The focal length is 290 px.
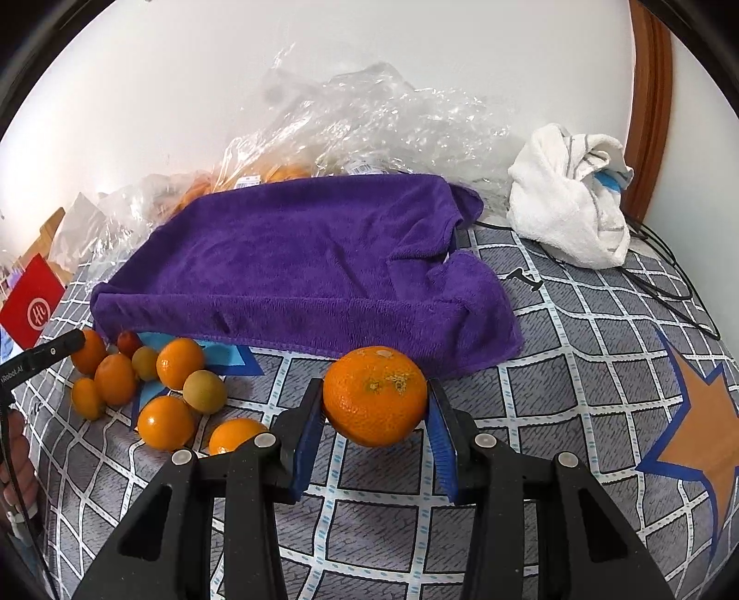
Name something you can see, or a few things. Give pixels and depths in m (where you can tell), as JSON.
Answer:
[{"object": "white cloth", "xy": [572, 207], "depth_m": 0.180}, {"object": "red box", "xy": [32, 307]}]

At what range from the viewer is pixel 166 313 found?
0.170 m

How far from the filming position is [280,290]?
21.2 cm

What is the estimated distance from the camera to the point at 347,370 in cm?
10.7

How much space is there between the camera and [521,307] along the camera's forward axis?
0.177 metres

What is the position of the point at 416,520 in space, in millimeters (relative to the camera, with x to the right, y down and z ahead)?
(18, 89, 99)

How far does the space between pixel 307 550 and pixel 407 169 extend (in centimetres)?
35.3

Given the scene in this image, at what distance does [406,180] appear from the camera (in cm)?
28.2

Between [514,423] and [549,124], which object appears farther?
[549,124]

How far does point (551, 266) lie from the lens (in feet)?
0.701

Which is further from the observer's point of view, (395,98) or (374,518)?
(395,98)

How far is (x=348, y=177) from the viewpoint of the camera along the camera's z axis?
293 millimetres

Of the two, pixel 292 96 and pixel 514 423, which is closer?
pixel 514 423

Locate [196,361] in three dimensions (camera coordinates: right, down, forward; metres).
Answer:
(-0.111, 0.030, 0.152)

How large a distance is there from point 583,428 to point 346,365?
126 mm

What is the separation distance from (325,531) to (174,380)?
0.124m

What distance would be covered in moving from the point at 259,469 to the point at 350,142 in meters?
0.393

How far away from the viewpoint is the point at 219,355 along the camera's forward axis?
6.84 inches
